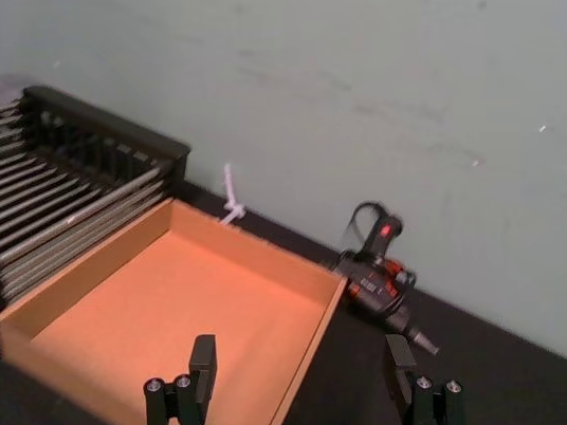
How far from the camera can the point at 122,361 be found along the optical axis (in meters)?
0.311

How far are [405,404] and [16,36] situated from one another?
27.41 inches

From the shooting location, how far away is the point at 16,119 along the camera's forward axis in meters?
0.463

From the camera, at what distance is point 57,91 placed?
48.0cm

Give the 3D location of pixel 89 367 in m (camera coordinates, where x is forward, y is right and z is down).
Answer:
(0.300, -0.142, 0.113)

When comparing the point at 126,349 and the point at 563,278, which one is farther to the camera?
the point at 563,278

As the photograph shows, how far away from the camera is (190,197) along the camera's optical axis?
521mm

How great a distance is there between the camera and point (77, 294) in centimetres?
34.3

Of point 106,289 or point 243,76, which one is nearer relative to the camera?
point 106,289

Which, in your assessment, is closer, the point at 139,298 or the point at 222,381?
the point at 222,381

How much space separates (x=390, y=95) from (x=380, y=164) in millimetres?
72

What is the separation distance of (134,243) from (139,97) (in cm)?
23.5

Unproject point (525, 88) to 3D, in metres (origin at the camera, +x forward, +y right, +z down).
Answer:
(0.365, 0.213, -0.109)

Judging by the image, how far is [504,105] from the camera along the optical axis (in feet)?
1.237

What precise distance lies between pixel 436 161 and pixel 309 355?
9.40 inches

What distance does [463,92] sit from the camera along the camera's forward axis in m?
0.386

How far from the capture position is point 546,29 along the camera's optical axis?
34.1 cm

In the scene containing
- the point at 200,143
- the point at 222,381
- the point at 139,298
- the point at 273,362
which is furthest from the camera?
the point at 200,143

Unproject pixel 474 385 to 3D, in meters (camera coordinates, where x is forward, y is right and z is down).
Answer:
(0.372, 0.174, 0.158)

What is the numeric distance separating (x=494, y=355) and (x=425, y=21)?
329 millimetres

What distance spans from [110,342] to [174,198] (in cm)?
16.9

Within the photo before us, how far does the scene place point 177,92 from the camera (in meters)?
0.514

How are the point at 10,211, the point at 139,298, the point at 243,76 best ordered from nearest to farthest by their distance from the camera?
the point at 139,298
the point at 10,211
the point at 243,76
